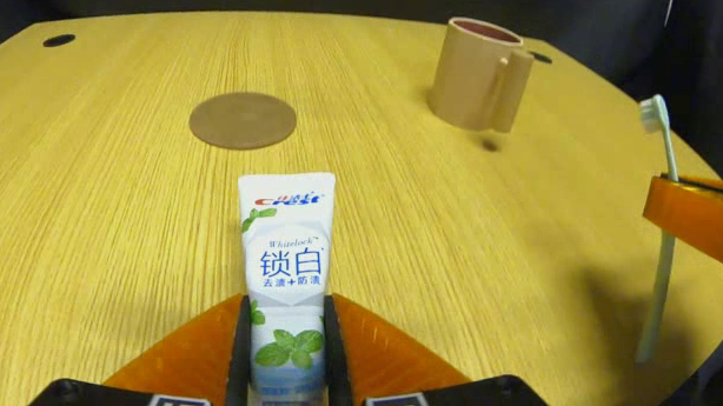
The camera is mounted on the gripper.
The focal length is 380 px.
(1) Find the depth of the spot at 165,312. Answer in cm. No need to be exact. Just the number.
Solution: 16
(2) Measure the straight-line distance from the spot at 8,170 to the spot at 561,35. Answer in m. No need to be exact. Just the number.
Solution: 0.92
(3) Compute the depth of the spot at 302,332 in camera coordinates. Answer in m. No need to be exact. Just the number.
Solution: 0.13
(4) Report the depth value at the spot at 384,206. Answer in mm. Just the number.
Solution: 247
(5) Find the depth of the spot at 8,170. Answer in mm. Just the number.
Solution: 188
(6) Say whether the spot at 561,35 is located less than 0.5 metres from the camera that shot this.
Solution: no
